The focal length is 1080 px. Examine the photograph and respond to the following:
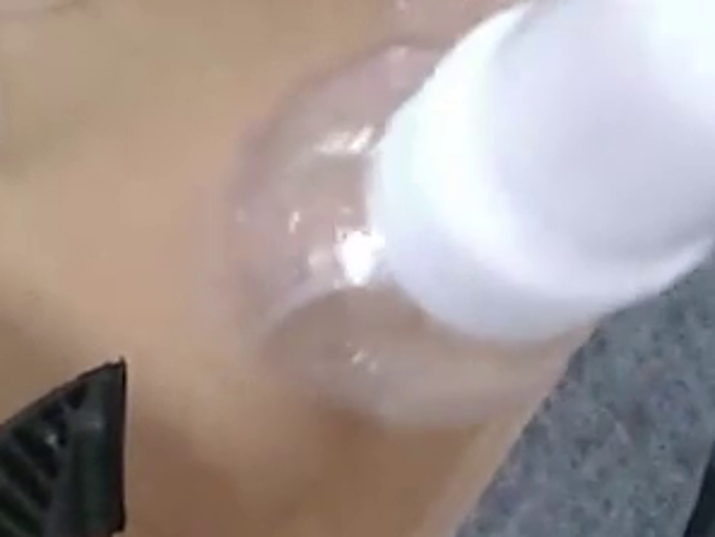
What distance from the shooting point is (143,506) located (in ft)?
0.686

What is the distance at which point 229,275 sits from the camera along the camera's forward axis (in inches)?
8.68

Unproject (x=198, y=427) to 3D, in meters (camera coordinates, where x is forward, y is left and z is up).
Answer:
(0.214, 0.032, -0.032)

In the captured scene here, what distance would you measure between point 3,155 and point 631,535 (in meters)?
0.146

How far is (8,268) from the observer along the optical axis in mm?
209

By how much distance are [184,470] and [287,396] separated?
2.5 centimetres

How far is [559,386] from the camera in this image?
0.228 m

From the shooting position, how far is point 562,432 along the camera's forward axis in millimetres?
226

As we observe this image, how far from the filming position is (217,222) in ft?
0.727

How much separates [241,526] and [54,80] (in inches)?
3.83

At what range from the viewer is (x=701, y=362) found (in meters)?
0.239

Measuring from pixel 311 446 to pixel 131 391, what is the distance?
3.8 centimetres

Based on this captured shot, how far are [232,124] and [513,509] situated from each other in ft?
0.315

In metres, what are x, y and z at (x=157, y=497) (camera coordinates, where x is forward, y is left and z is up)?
(0.210, 0.039, -0.045)

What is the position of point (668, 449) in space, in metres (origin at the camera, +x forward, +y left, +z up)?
(0.230, -0.063, -0.037)

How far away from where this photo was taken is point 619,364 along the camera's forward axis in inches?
9.17

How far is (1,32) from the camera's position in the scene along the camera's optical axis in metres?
0.213
